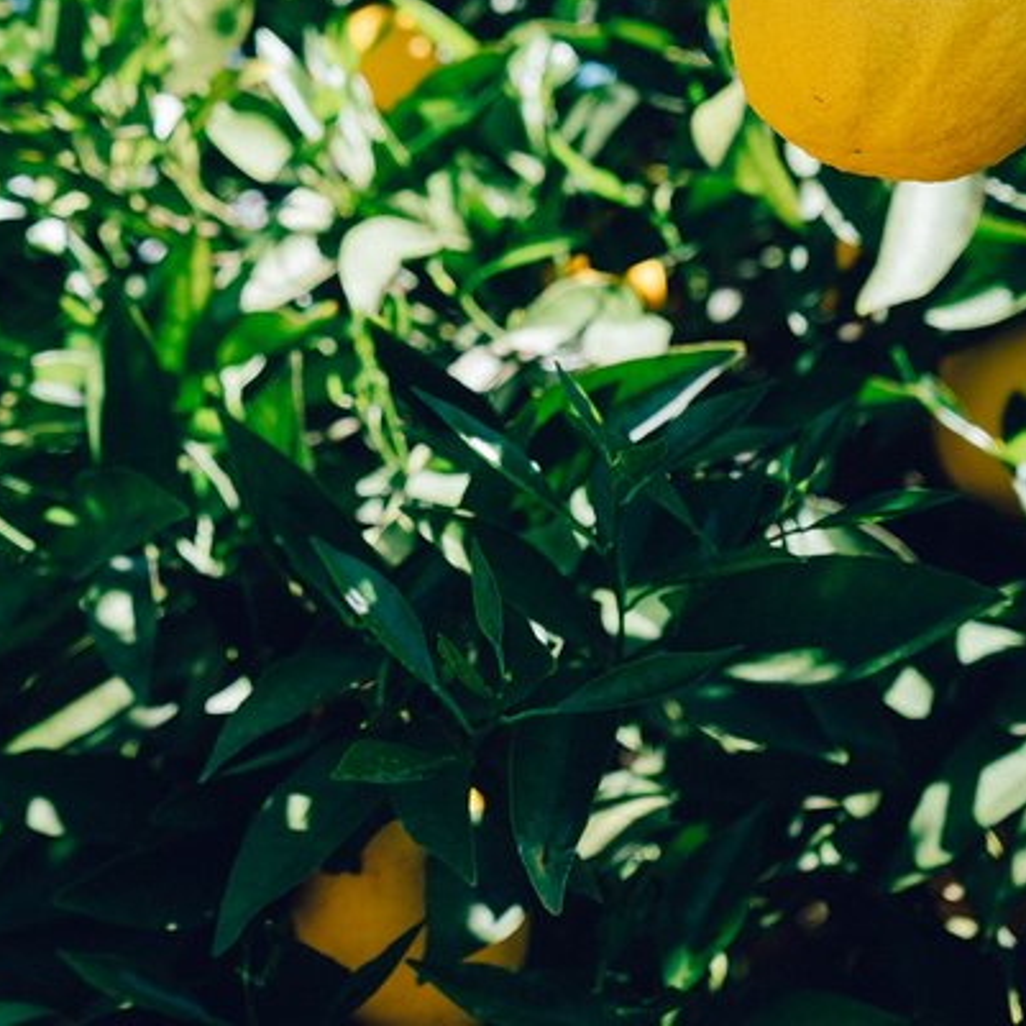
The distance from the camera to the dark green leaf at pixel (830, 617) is 459 millimetres.
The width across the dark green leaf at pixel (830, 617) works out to 31 millimetres.
